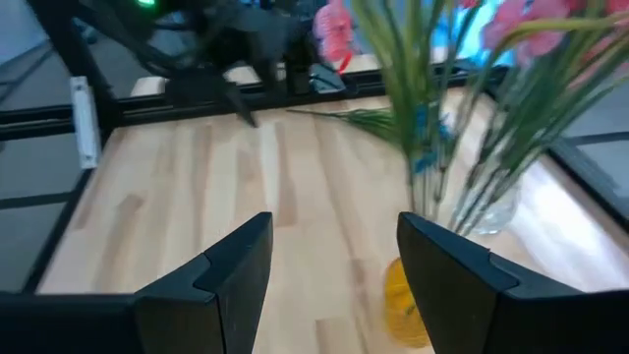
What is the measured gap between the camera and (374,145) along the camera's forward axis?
537mm

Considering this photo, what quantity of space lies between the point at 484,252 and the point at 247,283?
5.6 cm

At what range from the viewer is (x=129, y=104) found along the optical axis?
0.618 m

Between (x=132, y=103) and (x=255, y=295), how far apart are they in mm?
657

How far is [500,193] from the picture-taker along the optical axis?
22.8 cm

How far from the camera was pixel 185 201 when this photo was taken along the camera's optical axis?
0.463 m

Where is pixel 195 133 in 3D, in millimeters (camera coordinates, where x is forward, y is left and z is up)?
(578, 213, 73)

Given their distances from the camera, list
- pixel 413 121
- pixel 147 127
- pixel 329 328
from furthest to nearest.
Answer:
pixel 147 127
pixel 329 328
pixel 413 121

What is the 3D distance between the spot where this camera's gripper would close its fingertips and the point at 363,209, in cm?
33.9

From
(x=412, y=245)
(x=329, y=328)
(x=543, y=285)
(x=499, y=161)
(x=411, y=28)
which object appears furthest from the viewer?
(x=329, y=328)

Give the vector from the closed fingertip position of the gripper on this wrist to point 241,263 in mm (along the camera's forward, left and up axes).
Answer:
(-40, 26, -1)

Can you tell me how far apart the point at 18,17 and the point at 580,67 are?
149.51 inches

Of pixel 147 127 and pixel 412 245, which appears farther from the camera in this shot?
pixel 147 127

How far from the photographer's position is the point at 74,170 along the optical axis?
517mm

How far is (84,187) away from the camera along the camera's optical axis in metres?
0.489

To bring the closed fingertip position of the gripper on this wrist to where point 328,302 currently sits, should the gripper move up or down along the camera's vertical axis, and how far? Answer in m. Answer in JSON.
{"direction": "down", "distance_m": 0.123}

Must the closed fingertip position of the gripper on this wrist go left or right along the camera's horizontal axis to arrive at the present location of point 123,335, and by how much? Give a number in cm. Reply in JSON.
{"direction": "left", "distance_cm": 3.1}

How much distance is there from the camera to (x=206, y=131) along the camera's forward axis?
581 mm

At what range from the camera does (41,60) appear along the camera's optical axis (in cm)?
265.4

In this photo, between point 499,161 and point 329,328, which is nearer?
point 499,161

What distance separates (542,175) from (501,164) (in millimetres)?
334

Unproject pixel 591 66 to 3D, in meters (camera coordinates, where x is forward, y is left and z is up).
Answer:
(0.181, -0.160, 0.061)

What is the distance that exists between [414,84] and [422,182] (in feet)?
0.235

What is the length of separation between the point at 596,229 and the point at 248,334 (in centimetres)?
50.2

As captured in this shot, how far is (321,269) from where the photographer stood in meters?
0.380

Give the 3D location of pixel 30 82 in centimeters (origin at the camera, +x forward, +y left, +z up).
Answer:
(239.6, 213.5, 69.1)

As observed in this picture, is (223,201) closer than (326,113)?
Yes
